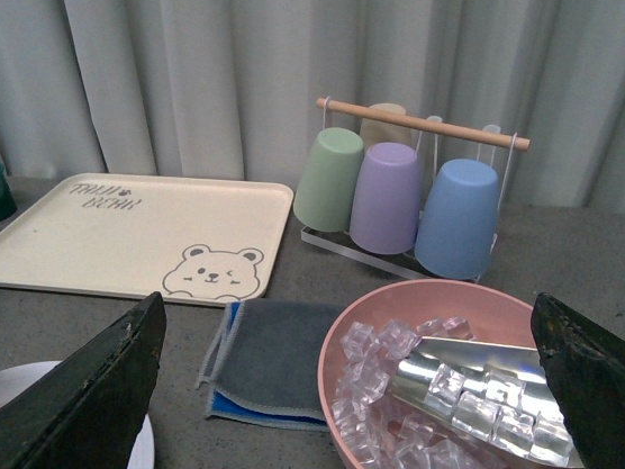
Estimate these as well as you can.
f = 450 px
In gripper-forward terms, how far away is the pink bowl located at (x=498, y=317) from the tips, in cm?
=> Roughly 19.9 cm.
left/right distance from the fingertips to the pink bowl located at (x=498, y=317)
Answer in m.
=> Looks like 0.154 m to the right.
